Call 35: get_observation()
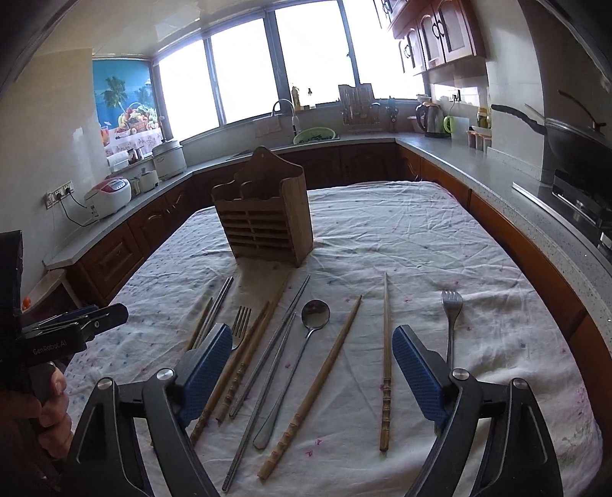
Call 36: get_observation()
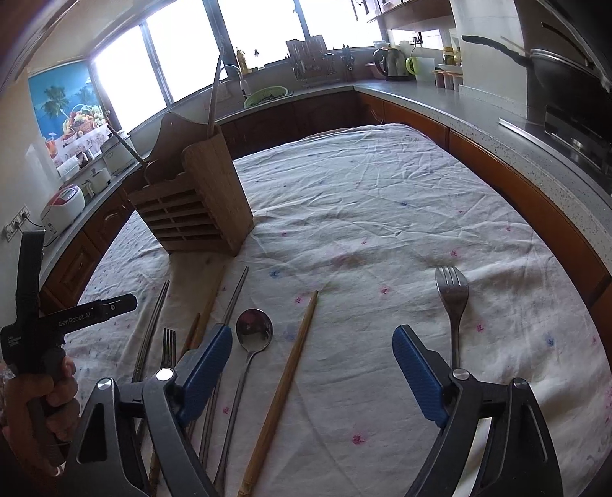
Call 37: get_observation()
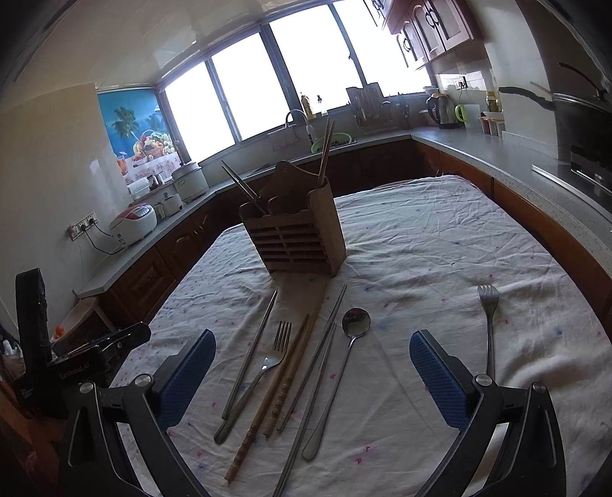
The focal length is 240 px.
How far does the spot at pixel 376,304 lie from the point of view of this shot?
296 mm
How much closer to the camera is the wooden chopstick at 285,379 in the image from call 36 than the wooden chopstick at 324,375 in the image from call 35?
56 mm
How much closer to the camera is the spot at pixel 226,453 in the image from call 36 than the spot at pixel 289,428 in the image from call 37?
66 mm
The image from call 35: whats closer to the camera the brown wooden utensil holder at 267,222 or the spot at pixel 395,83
the brown wooden utensil holder at 267,222
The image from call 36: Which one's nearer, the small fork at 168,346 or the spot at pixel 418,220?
the small fork at 168,346
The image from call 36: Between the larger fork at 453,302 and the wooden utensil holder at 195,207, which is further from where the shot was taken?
the wooden utensil holder
